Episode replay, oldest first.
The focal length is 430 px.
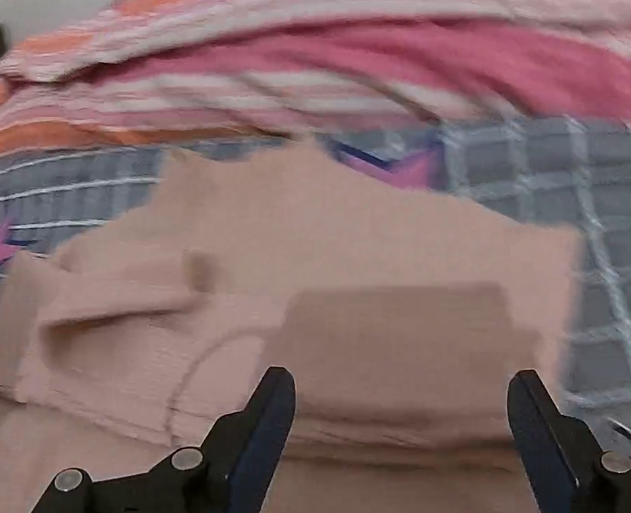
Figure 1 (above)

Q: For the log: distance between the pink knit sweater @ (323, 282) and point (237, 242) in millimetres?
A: 77 millimetres.
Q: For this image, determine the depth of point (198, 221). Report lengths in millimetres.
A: 314 millimetres.
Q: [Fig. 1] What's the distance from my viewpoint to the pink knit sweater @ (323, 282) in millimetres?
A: 243 millimetres.
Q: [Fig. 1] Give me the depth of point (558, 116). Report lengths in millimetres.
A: 243 millimetres.
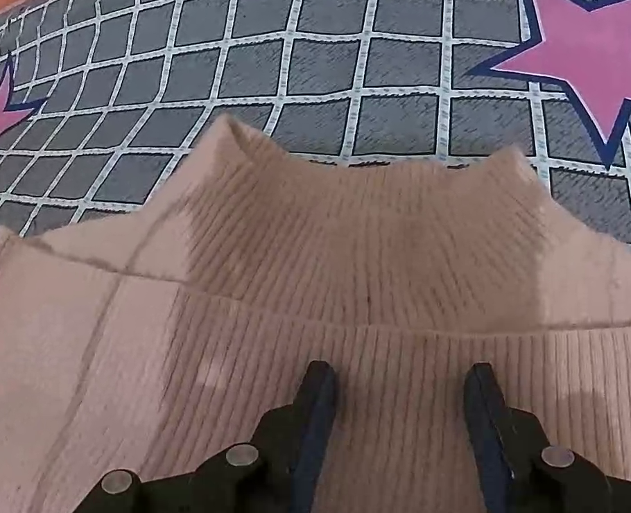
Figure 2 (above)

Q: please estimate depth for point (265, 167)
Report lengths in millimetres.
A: 159 millimetres.
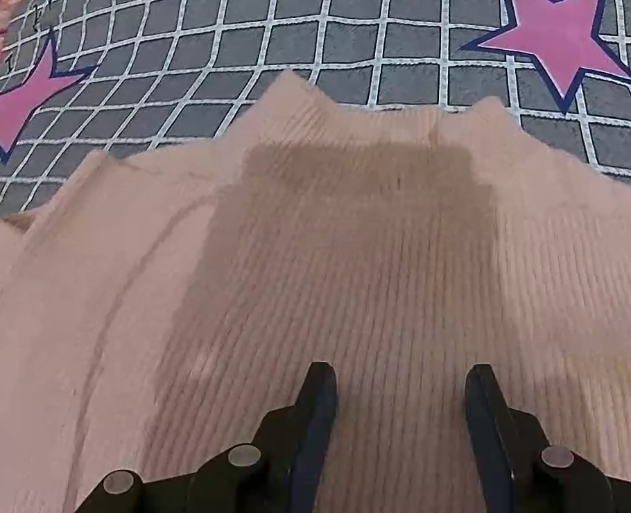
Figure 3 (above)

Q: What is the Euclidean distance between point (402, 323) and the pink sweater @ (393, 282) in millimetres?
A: 18 millimetres.
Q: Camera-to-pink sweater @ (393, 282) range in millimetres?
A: 147 millimetres.
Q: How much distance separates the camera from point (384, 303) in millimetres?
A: 141 millimetres.
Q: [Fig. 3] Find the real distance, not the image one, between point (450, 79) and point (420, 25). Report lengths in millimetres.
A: 55 millimetres.
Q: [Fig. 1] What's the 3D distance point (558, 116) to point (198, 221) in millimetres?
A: 268 millimetres.
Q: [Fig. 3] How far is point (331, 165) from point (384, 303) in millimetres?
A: 78 millimetres.
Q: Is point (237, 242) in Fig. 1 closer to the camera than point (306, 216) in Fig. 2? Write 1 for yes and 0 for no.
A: 0
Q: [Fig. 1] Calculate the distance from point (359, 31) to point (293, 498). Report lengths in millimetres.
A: 296 millimetres.
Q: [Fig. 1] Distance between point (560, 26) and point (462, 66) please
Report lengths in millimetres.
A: 80 millimetres.
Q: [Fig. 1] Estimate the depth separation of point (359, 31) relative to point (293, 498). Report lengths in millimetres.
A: 138 millimetres.
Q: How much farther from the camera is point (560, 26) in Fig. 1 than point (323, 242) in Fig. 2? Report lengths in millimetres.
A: 89 millimetres.
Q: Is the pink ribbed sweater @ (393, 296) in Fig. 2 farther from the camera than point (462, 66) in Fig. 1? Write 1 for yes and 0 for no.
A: 0
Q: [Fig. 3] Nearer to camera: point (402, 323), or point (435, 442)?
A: Point (435, 442).
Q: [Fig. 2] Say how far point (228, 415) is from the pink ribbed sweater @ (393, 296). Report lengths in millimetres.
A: 61 millimetres.
